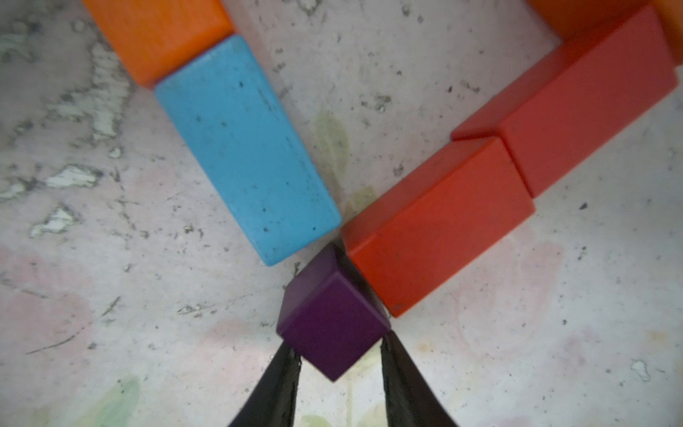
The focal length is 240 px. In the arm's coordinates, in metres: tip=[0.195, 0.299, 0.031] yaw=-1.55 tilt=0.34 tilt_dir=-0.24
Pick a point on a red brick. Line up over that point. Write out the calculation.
Red brick: pixel (436, 230)
Where the gripper would land: (339, 346)
Error right in the picture ≈ 0.030 m
Error up in the picture ≈ 0.046 m
Picture right, in the arm's axes = (cos(yaw), sin(yaw)) = (cos(-1.55), sin(-1.55)) = (0.021, -1.000)
Picture up, in the arm's axes = (-sin(yaw), cos(yaw)) = (1.000, 0.021)
Move = error right × picture right + error up × picture up = 0.030 × (0.021, -1.000) + 0.046 × (1.000, 0.021) = (0.047, -0.029) m
Target = tip + move = (0.195, 0.299) + (0.047, -0.029) = (0.242, 0.270) m
Length of the move = √(0.047² + (-0.029)²) = 0.055 m
Lined up before moving (within 0.02 m)? 0.055 ≥ 0.02, so no
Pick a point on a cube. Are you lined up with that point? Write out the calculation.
Cube: pixel (332, 318)
Where the gripper would land: (339, 346)
Error right in the picture ≈ -0.004 m
Error up in the picture ≈ 0.018 m
Picture right, in the arm's axes = (cos(yaw), sin(yaw)) = (cos(-1.55), sin(-1.55)) = (0.021, -1.000)
Picture up, in the arm's axes = (-sin(yaw), cos(yaw)) = (1.000, 0.021)
Move = error right × picture right + error up × picture up = -0.004 × (0.021, -1.000) + 0.018 × (1.000, 0.021) = (0.018, 0.004) m
Target = tip + move = (0.195, 0.299) + (0.018, 0.004) = (0.213, 0.303) m
Length of the move = √(0.018² + 0.004²) = 0.018 m
Lined up (within 0.02 m)? 0.018 < 0.02, so yes
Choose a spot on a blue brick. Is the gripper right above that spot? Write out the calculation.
Blue brick: pixel (243, 148)
Where the gripper would land: (339, 346)
Error right in the picture ≈ -0.030 m
Error up in the picture ≈ 0.070 m
Picture right, in the arm's axes = (cos(yaw), sin(yaw)) = (cos(-1.55), sin(-1.55)) = (0.021, -1.000)
Picture up, in the arm's axes = (-sin(yaw), cos(yaw)) = (1.000, 0.021)
Move = error right × picture right + error up × picture up = -0.030 × (0.021, -1.000) + 0.070 × (1.000, 0.021) = (0.069, 0.031) m
Target = tip + move = (0.195, 0.299) + (0.069, 0.031) = (0.264, 0.330) m
Length of the move = √(0.069² + 0.031²) = 0.076 m
Lined up (within 0.02 m)? 0.076 ≥ 0.02, so no
